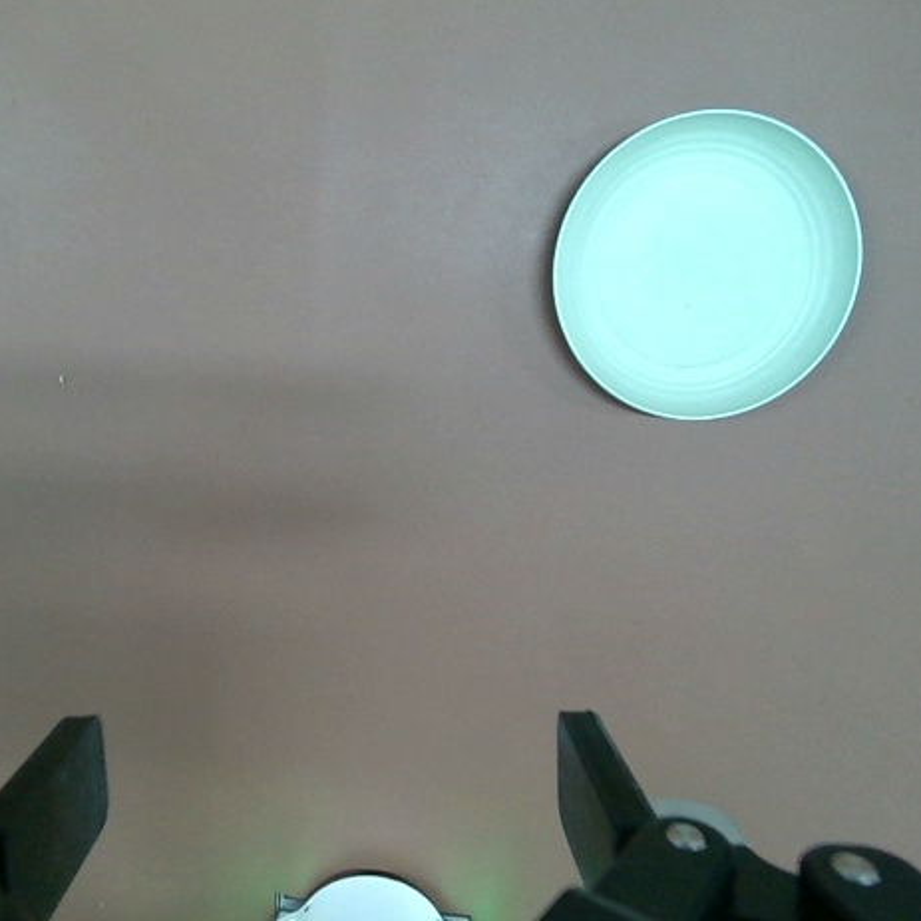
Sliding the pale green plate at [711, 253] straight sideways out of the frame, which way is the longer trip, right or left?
left
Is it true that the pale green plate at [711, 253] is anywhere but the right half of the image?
no
